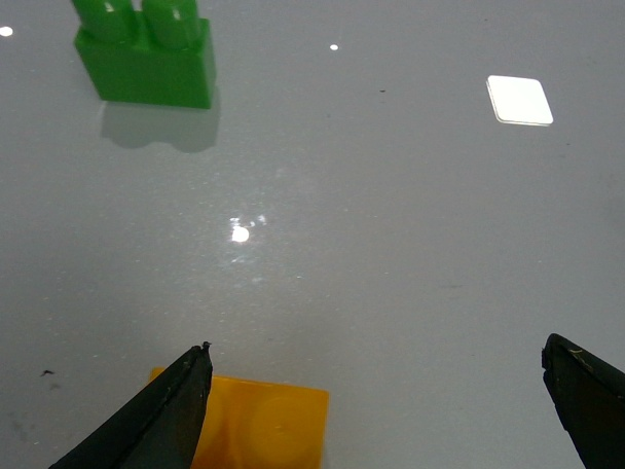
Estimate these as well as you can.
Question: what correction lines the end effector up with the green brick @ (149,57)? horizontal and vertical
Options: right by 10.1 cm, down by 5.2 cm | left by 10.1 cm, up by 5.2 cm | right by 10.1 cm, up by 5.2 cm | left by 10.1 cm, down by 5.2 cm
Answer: left by 10.1 cm, up by 5.2 cm

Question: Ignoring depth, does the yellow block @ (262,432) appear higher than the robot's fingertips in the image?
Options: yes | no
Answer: no

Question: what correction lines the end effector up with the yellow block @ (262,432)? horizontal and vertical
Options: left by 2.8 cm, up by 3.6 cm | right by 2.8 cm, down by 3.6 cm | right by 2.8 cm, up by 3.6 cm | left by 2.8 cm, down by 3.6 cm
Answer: left by 2.8 cm, down by 3.6 cm

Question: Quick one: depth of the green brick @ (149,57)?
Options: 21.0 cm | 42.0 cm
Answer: 21.0 cm

